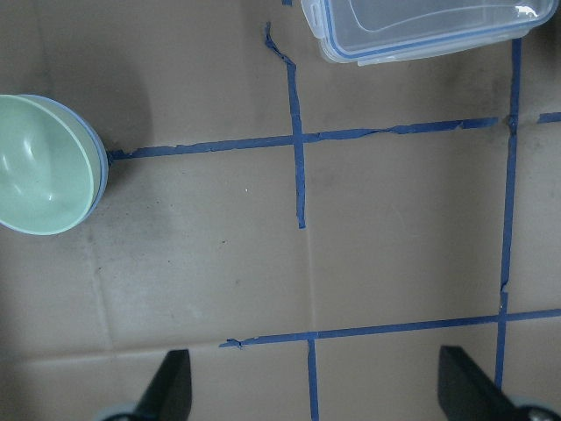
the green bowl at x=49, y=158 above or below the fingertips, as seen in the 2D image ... above
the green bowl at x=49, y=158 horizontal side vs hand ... left
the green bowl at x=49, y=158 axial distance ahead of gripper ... 0.274 m
